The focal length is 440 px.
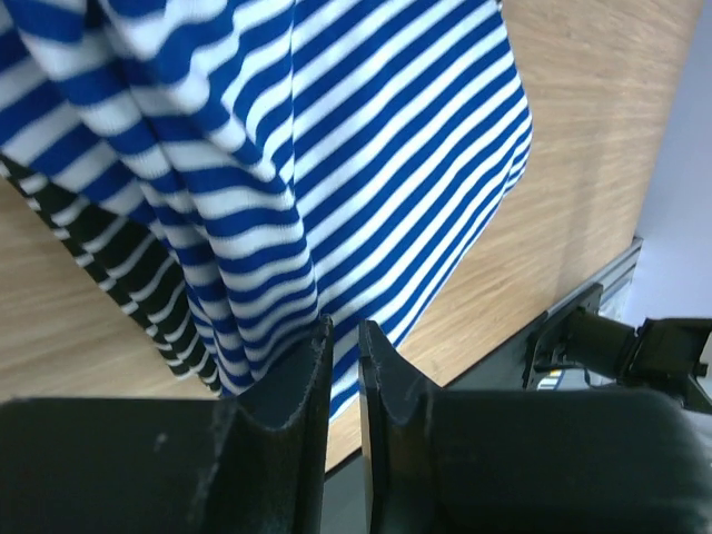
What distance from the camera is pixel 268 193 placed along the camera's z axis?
3.94 inches

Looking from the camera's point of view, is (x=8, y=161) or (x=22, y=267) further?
(x=22, y=267)

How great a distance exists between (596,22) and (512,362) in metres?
0.293

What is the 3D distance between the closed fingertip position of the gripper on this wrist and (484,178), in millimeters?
81

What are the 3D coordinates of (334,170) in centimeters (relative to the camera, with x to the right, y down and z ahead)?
(-0.7, -2.9, 12.7)

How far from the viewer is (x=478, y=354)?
0.359 m

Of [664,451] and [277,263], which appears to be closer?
[664,451]

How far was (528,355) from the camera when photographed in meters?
0.441

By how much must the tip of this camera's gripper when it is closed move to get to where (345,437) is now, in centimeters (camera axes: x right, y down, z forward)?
(-0.3, 8.0, 10.5)

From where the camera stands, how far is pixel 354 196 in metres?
0.131

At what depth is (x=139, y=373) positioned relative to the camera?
150 mm

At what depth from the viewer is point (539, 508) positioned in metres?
0.029

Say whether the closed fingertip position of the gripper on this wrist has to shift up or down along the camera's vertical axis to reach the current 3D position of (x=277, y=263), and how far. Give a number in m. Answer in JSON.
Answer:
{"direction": "up", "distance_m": 0.020}

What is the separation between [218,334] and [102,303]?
1.68 inches

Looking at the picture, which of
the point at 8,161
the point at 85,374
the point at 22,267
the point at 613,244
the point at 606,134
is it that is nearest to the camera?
the point at 8,161

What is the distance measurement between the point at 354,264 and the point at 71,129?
79 millimetres

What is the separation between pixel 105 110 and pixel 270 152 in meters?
0.035

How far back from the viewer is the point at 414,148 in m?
0.143

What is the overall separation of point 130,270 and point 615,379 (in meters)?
0.478

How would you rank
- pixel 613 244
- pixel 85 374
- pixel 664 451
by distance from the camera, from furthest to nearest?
1. pixel 613 244
2. pixel 85 374
3. pixel 664 451

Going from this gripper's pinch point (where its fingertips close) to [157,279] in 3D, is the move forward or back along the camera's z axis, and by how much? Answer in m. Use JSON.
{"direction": "back", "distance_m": 0.026}

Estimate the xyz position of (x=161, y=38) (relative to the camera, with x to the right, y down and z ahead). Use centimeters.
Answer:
(-3.5, -4.1, 7.6)

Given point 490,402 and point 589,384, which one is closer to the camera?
point 490,402

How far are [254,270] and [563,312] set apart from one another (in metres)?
0.444

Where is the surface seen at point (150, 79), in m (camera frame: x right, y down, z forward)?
(-0.038, -0.035, 0.079)

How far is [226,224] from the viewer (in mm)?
98

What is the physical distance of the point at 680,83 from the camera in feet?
1.932
